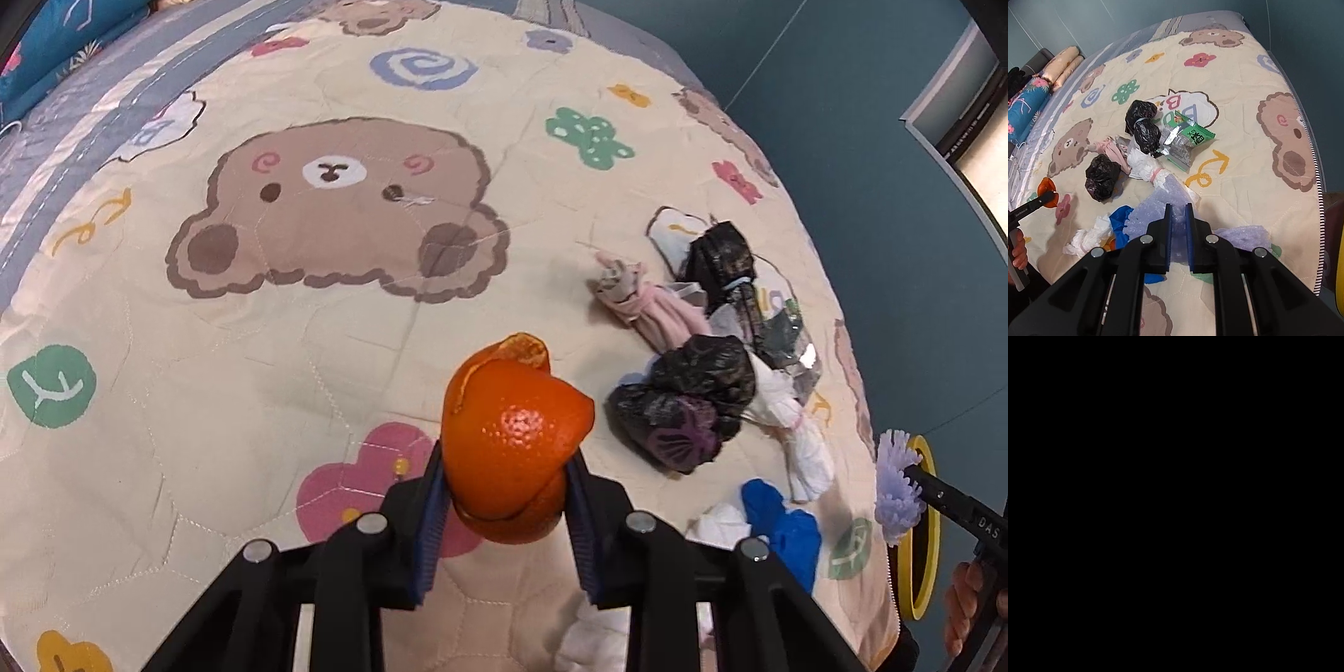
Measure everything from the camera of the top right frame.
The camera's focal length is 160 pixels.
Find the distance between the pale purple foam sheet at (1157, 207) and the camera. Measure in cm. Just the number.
13.6

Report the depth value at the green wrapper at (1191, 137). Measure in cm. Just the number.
22.2

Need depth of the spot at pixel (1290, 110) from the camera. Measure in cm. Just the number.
21.2

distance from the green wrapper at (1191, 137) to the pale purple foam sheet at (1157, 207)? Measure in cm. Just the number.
12.2

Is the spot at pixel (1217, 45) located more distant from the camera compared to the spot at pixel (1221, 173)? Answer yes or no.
Yes

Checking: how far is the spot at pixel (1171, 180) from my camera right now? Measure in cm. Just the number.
16.0

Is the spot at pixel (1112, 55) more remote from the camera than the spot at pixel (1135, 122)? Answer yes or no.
Yes

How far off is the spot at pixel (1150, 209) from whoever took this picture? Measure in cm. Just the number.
13.6

